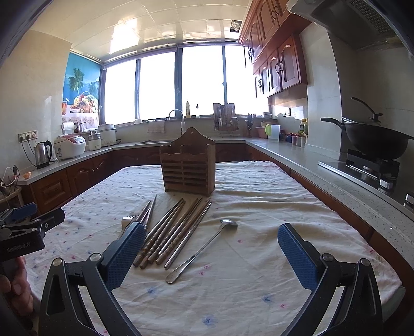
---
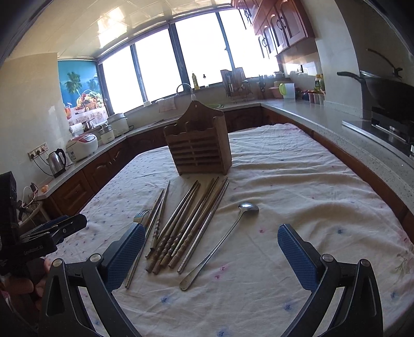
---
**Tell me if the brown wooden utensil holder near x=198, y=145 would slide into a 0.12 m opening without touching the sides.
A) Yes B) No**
B

